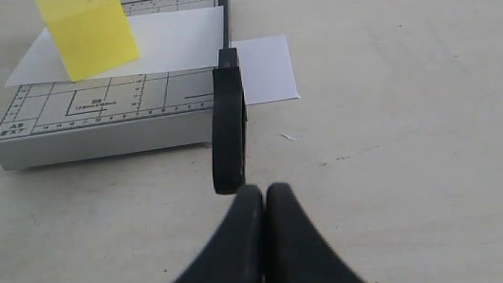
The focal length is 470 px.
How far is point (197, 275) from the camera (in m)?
0.08
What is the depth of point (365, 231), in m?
0.30
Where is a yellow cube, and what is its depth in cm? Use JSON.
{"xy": [83, 12], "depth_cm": 38.0}
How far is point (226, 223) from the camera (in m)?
0.10
